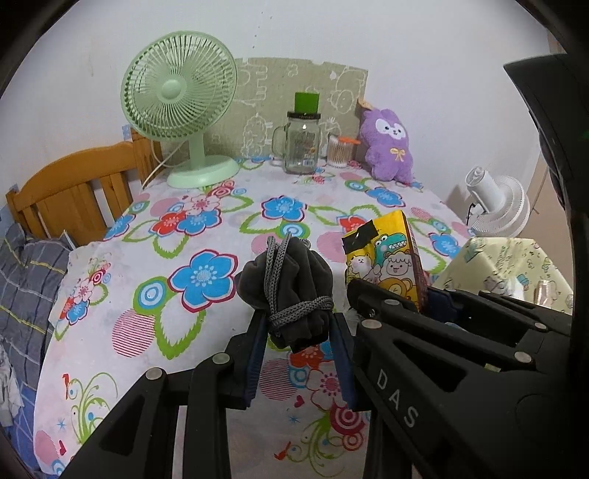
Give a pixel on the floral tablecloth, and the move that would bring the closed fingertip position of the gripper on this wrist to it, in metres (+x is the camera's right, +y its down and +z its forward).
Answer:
(206, 236), offset (-0.128, -0.065, 0.171)

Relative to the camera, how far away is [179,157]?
0.528 metres

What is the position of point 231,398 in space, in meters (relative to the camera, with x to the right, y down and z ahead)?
(-0.021, 0.046, 0.062)

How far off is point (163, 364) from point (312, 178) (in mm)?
437

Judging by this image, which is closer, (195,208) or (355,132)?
(195,208)

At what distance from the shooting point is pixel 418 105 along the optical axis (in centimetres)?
50.1

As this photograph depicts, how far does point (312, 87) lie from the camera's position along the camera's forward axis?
0.465 meters

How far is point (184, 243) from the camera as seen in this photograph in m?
0.288

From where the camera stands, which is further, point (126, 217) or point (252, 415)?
point (126, 217)

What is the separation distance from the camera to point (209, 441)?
0.039 m

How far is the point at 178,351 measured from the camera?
0.175 metres

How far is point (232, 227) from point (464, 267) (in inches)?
11.65

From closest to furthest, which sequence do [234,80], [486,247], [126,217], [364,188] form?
[486,247] < [234,80] < [126,217] < [364,188]

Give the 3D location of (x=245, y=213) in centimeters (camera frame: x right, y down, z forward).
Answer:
(-8.1, -7.1, 35.0)

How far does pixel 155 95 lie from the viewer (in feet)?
0.797

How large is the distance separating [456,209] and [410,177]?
1.560ft

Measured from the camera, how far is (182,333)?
0.189m

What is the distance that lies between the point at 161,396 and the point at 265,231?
0.274m
